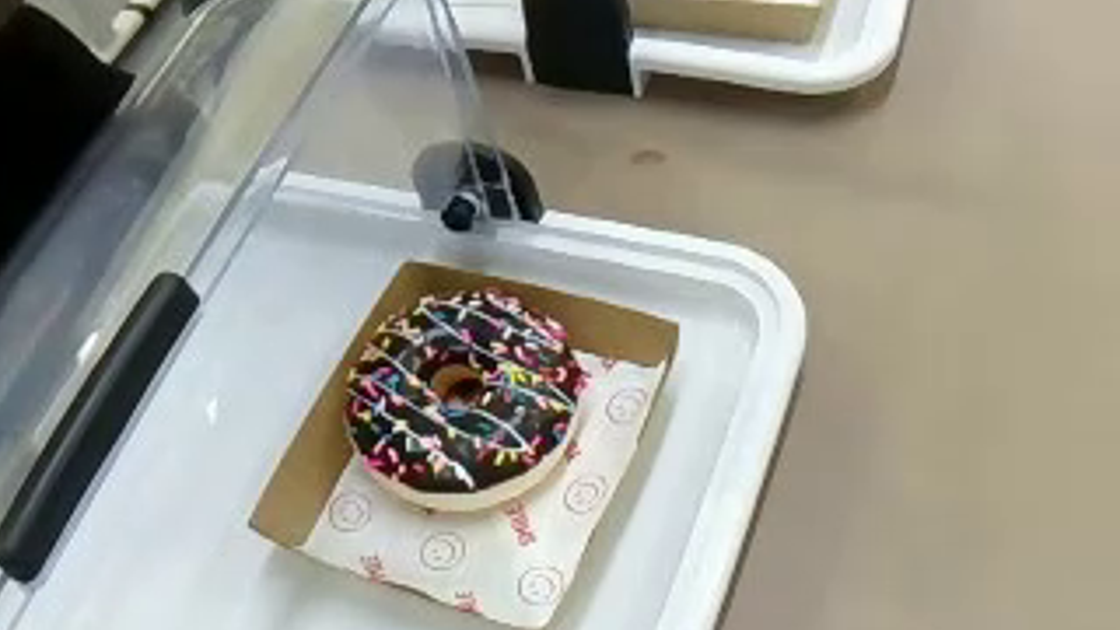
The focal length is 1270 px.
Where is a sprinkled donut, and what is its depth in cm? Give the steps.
Location: (467, 386)
Edges: (348, 400), (575, 400)
Size in the image = 575 - 348 = 227 px
Real size ≈ 9.1 cm
Distance = focal length · real size / size in the image = 1270 · 9.1 / 227 = 50.9 cm
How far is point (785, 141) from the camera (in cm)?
58.7
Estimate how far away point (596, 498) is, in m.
0.481
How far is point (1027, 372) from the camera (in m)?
0.494
